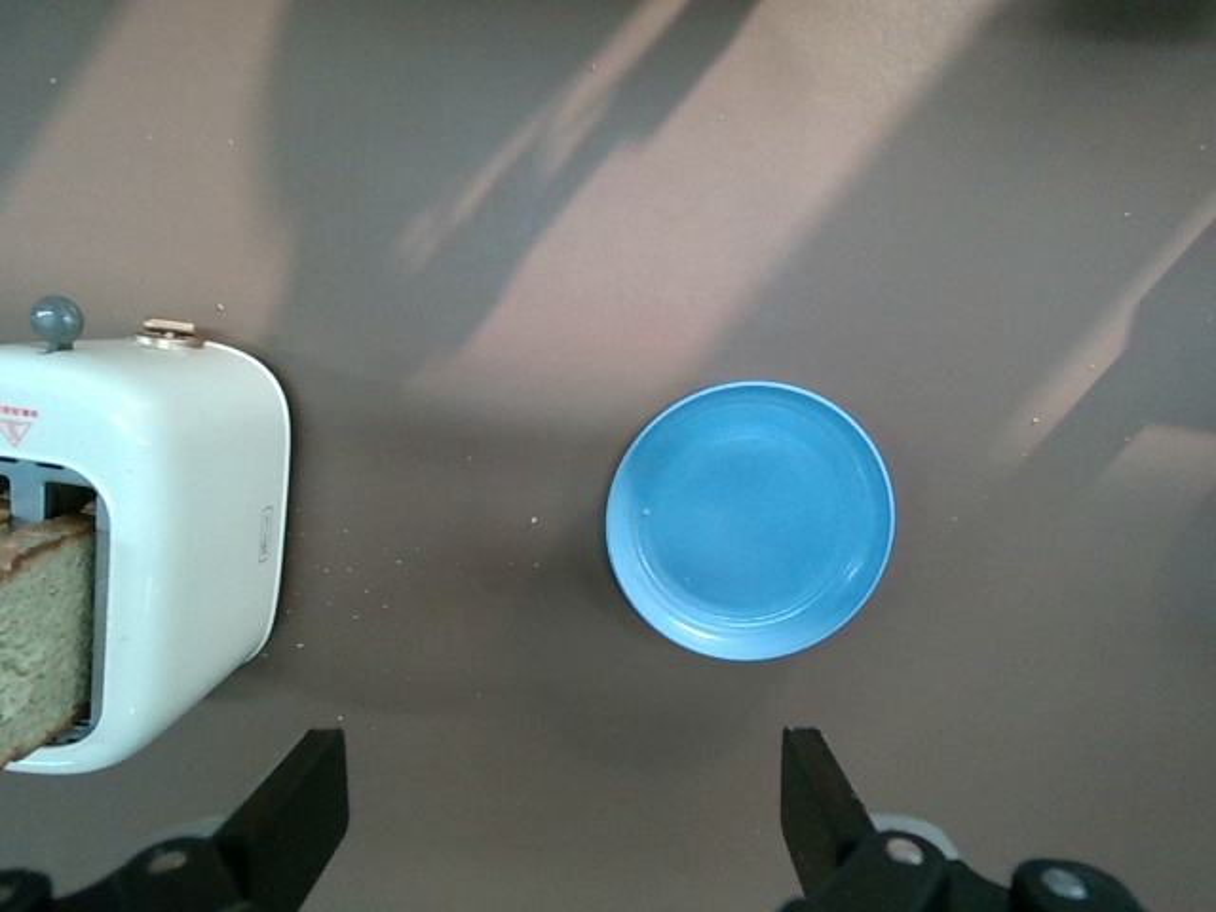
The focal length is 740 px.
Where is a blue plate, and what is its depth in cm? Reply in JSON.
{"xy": [753, 498], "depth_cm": 52.3}
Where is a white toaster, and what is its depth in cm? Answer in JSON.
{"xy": [162, 426], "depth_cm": 36.6}
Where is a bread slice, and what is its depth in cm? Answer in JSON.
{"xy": [44, 555], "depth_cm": 34.1}
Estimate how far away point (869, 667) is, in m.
0.555
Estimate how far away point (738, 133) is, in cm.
48.3
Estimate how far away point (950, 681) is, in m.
0.558
